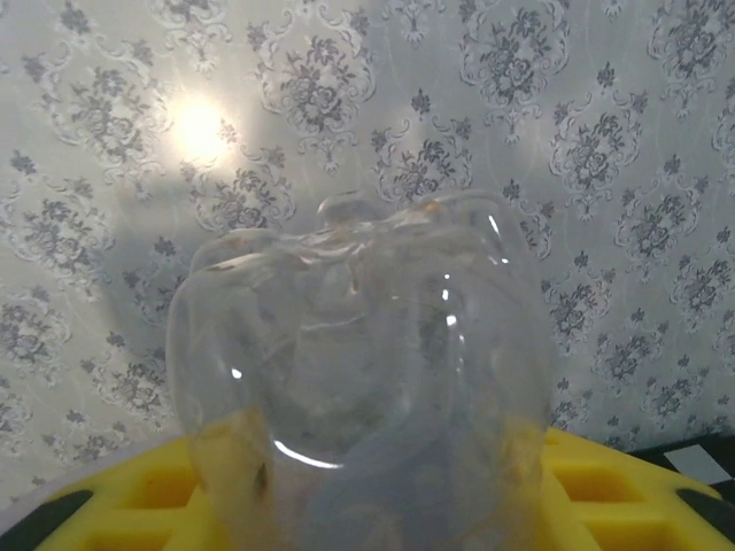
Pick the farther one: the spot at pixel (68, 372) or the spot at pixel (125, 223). The spot at pixel (68, 372).
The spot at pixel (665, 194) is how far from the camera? 32.1 cm.
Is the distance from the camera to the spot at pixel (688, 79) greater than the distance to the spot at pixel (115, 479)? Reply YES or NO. YES.
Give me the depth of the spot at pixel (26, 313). 30.1 cm.
